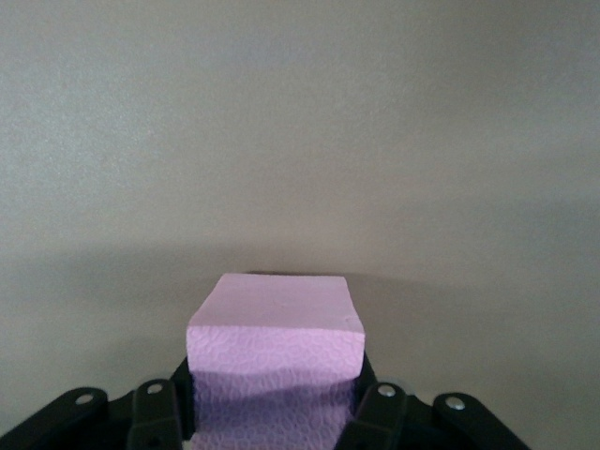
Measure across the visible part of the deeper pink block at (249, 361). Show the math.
Physical size: about 5.6 cm
Endpoints: (188, 361), (361, 361)
Size in pixels = 361 - 188 = 173 px
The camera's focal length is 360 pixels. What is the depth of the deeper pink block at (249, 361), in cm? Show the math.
Distance from the camera = focal length * physical size / size in pixels = 360 * 5.6 / 173 = 11.7 cm
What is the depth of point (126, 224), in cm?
18.7
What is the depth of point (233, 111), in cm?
17.8
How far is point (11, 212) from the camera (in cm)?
18.7
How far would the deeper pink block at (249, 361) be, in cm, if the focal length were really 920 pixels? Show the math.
Distance from the camera = focal length * physical size / size in pixels = 920 * 5.6 / 173 = 29.8 cm
